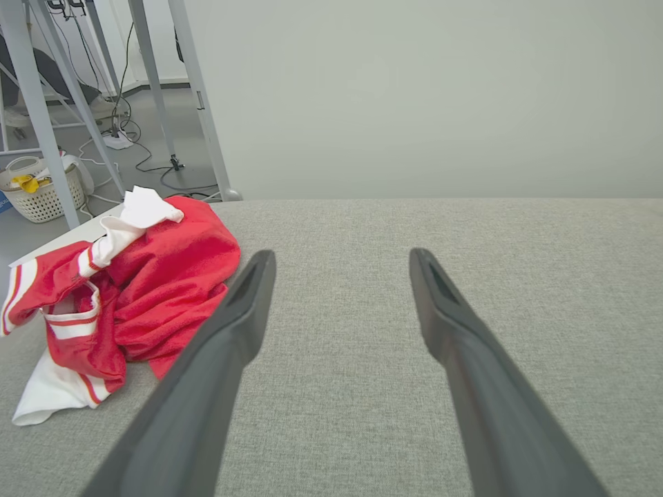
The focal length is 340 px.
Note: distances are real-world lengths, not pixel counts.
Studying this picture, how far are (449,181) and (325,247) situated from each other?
0.369 meters

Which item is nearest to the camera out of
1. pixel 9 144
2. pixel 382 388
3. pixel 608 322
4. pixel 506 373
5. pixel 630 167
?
pixel 506 373

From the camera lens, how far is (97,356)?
0.214 metres

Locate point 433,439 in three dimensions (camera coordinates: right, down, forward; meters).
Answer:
(0.060, 0.112, 0.199)

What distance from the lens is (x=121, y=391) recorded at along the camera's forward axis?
0.767 feet

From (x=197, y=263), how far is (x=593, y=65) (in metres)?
0.591

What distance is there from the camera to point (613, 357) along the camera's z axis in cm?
22.7

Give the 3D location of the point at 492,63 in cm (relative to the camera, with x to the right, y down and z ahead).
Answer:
(23.8, -27.4, 48.3)

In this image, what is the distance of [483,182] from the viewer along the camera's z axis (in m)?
0.601

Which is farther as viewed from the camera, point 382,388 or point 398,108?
point 398,108

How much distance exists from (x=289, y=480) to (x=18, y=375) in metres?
0.236

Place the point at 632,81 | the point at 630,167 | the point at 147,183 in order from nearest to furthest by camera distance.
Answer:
the point at 632,81
the point at 630,167
the point at 147,183

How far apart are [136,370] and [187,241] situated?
0.105 meters

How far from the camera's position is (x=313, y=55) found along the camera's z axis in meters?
0.515

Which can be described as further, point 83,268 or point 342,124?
point 342,124

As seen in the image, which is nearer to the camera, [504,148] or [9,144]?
[504,148]

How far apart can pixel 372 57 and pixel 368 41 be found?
2.3cm

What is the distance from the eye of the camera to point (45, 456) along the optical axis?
20.3 cm

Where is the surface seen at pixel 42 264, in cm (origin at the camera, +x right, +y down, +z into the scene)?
(-22.9, 1.3, 25.8)

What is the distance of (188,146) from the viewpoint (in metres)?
1.485

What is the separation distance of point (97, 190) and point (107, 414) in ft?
4.117

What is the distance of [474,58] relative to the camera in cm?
48.4

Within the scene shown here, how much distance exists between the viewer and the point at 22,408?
0.704 feet
